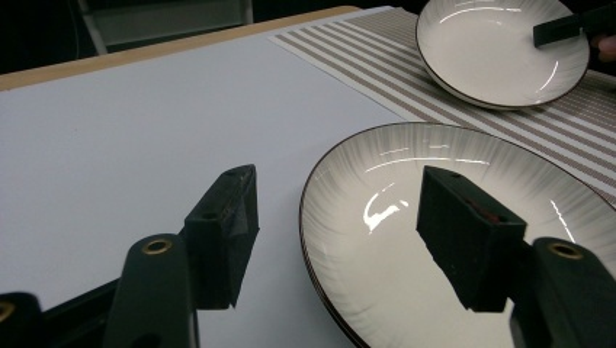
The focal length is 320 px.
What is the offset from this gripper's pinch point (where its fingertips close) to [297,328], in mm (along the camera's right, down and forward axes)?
(-15, 73, 51)

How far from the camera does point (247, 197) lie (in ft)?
0.296

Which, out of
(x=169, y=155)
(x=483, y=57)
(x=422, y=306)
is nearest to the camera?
(x=422, y=306)

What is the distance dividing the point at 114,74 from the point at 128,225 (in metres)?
0.233

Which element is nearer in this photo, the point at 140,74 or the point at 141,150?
the point at 141,150

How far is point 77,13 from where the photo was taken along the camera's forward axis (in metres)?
1.289

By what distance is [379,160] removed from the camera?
0.231 m

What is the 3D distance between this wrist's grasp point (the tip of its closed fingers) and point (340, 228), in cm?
9.1

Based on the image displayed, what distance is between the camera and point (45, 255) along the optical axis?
18.5 centimetres

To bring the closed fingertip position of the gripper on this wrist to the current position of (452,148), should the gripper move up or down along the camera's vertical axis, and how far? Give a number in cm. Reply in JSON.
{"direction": "up", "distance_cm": 2.7}

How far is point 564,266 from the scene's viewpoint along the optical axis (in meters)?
0.060

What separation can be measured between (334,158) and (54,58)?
1614mm

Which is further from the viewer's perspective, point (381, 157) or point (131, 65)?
point (131, 65)

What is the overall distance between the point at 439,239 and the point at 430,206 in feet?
0.034

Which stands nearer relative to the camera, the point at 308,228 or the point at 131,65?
the point at 308,228

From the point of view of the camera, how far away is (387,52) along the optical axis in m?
0.431

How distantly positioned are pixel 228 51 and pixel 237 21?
1.468 meters

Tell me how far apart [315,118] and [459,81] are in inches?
6.73

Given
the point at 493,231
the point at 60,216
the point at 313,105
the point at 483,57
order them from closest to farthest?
the point at 493,231, the point at 60,216, the point at 313,105, the point at 483,57

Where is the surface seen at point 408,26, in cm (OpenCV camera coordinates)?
(16.5, -24.2, 51.3)

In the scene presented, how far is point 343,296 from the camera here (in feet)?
0.553

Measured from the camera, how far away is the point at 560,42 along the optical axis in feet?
1.151

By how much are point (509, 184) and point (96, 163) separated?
310 millimetres

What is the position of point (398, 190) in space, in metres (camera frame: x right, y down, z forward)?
(0.066, 0.012, 0.229)

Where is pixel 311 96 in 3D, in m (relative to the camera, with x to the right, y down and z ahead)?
(0.004, -0.084, 0.339)

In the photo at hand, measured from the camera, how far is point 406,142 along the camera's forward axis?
0.236m

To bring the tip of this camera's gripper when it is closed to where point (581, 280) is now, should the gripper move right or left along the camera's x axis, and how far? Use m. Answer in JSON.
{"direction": "right", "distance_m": 0.040}
